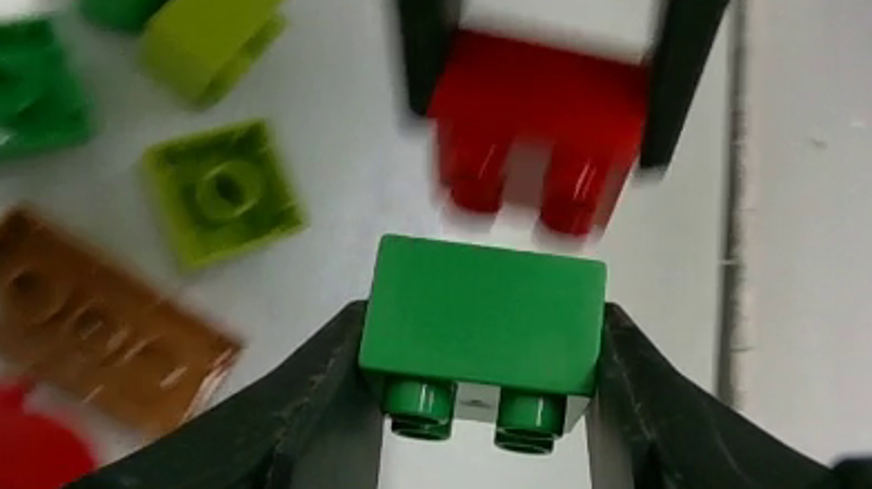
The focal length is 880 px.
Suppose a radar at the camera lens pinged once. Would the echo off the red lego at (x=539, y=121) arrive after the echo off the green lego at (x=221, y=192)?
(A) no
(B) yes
A
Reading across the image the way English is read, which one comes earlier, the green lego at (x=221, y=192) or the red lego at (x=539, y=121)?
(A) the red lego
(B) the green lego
B
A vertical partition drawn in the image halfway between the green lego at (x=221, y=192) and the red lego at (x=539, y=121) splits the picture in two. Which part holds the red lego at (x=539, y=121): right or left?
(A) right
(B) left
A
